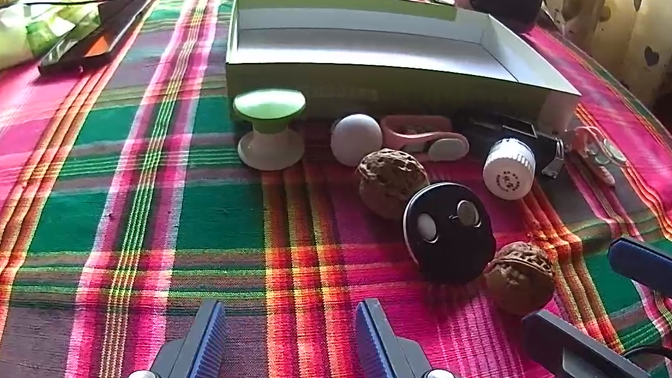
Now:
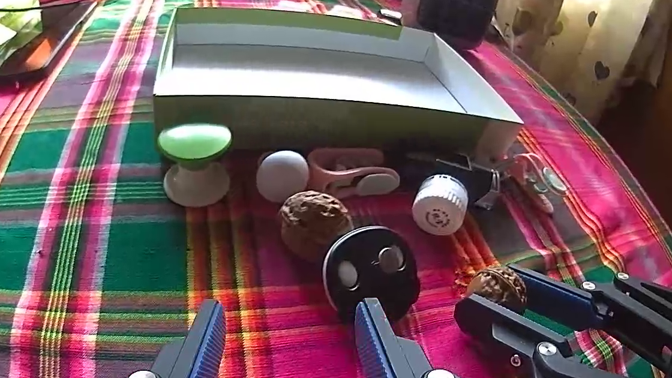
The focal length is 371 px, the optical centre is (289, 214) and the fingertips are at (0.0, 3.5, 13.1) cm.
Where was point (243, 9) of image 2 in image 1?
out of view
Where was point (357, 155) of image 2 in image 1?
[426, 122]
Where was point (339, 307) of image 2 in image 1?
[420, 261]
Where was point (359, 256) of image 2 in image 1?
[436, 212]
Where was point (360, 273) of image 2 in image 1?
[438, 227]
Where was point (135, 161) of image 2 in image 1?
[207, 130]
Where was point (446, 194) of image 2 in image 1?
[516, 156]
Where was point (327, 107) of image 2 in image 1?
[393, 77]
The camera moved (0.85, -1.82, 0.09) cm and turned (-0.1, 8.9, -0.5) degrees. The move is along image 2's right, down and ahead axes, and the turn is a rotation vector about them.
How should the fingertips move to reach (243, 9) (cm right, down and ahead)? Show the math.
Match in image 1: out of view, so can't triangulate
Estimated depth ~ 26.7 cm
Right of the camera ~ -3.8 cm
Down from the camera ~ -16.8 cm
From the fingertips = (right, down, depth) - fingertips = (-3.8, -16.8, 26.7) - (0.0, 3.5, 13.1) = (-3.8, -20.3, 13.6) cm
Between the fingers? no
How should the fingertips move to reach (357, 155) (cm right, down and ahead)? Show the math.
Match in image 1: (426, 122)
Lens distortion: too large to triangulate
Estimated depth ~ 19.5 cm
Right of the camera ~ 3.7 cm
Down from the camera ~ -3.2 cm
From the fingertips = (right, down, depth) - fingertips = (3.7, -3.2, 19.5) - (0.0, 3.5, 13.1) = (3.7, -6.7, 6.4) cm
Between the fingers? no
